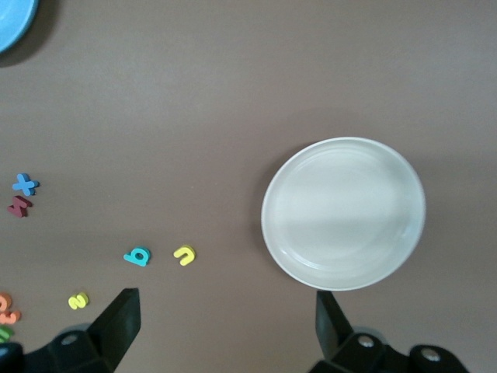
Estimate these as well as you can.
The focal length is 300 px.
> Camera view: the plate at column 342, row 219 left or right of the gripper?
Right
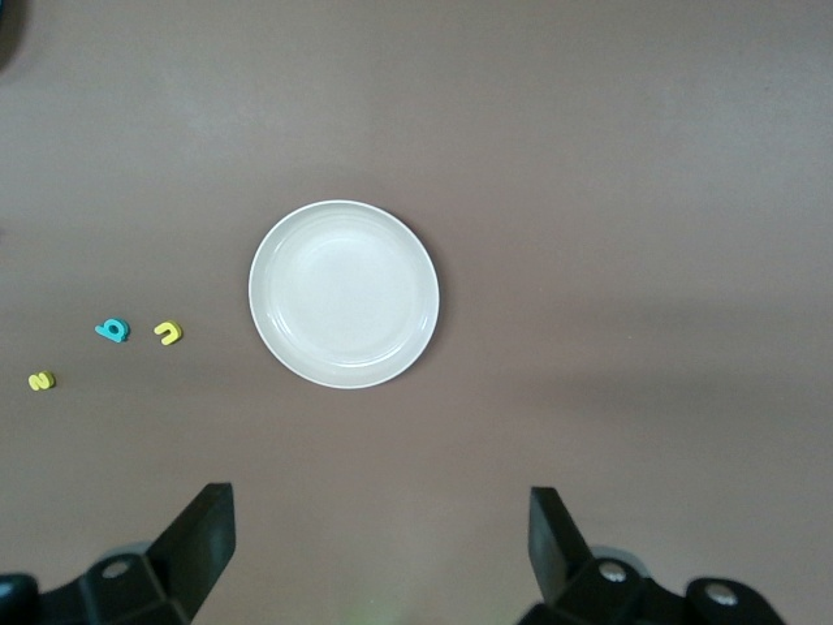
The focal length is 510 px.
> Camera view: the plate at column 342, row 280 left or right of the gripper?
Left
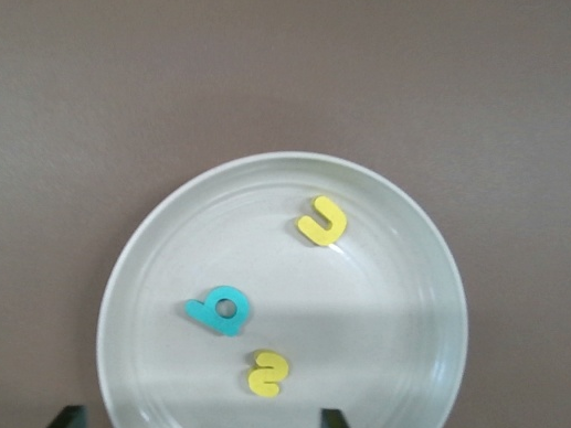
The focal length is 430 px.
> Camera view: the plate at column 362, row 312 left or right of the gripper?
Right
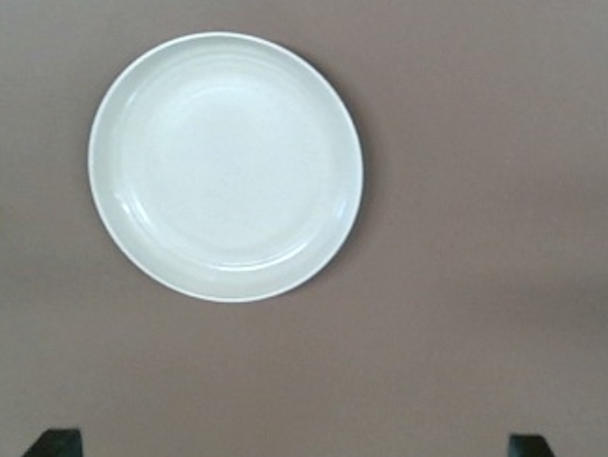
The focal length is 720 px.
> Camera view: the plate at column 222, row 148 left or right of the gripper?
Left
